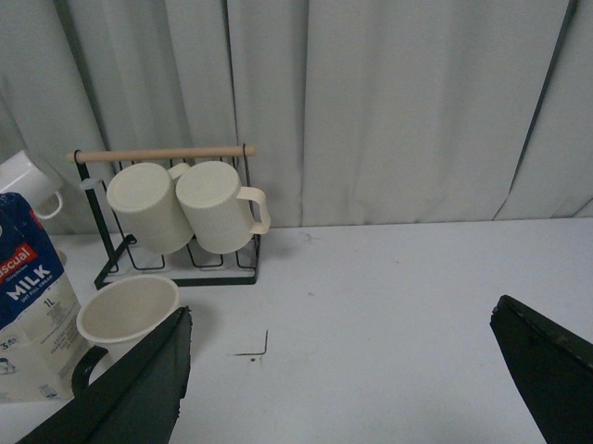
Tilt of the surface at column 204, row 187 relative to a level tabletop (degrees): 27 degrees
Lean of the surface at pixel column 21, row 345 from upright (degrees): 6 degrees
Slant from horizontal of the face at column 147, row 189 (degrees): 28 degrees
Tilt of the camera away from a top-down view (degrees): 60 degrees
